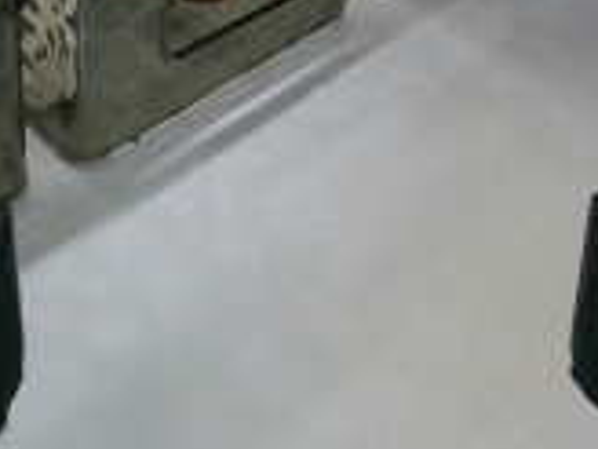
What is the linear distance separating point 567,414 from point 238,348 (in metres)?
0.101

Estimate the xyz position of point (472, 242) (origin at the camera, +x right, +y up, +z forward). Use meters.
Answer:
(0.060, -0.006, 0.282)

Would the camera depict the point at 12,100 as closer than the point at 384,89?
Yes

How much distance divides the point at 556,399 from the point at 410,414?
48 mm

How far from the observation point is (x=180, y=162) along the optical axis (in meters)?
0.276

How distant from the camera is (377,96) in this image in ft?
1.048

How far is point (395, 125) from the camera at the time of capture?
0.312m

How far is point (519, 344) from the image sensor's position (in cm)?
26.0

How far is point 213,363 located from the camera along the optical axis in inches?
9.12

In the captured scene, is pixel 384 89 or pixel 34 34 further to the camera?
pixel 384 89

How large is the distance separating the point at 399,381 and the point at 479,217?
0.078 metres

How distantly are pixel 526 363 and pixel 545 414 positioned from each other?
17mm

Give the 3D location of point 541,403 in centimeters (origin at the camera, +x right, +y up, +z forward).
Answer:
(7.2, -5.4, 24.8)

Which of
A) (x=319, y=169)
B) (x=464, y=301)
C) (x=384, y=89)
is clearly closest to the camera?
(x=464, y=301)

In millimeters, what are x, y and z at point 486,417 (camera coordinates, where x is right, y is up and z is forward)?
(55, -57, 241)

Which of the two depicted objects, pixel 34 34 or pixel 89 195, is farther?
pixel 89 195

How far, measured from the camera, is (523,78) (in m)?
0.347

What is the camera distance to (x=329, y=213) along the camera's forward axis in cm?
27.6

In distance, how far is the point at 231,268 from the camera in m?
0.253

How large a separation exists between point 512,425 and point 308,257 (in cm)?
8.0

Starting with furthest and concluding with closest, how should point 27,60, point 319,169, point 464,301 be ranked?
1. point 319,169
2. point 464,301
3. point 27,60

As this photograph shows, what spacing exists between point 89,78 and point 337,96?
0.113m

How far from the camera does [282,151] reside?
29.0 cm
